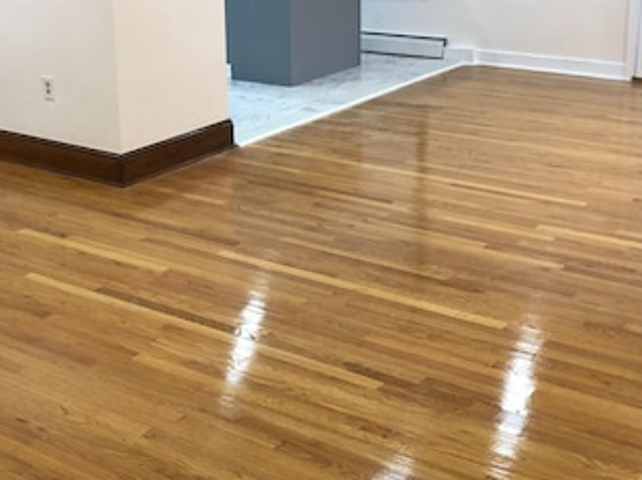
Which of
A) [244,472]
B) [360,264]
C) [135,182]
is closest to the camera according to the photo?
[244,472]

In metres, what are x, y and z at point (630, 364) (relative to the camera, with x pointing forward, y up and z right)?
(3.28, -0.38, 0.95)

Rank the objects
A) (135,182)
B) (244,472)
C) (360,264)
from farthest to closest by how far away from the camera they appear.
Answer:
(135,182) → (360,264) → (244,472)

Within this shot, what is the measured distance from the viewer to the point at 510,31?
24.8 feet

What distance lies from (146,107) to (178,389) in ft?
7.23

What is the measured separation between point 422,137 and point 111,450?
3.41m

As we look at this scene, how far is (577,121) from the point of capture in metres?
6.12

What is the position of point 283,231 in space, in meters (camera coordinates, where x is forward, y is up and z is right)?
(4.38, 0.04, -0.16)

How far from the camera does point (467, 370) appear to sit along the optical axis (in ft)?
10.6

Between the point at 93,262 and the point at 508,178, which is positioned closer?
the point at 93,262

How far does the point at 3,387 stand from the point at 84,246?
118cm

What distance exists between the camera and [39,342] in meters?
3.42

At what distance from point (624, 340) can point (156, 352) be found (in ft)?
4.96

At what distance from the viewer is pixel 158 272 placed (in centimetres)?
396

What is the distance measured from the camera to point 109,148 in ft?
16.2

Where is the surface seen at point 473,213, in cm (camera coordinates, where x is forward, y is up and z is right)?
(460, 12, 67)

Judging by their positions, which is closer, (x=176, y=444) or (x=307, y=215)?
(x=176, y=444)

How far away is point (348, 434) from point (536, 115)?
383cm

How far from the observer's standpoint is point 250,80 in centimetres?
718

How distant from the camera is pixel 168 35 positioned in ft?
16.4

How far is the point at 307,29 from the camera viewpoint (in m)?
7.03

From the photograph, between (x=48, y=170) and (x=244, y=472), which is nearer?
(x=244, y=472)

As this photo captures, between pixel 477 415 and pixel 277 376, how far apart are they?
61 cm
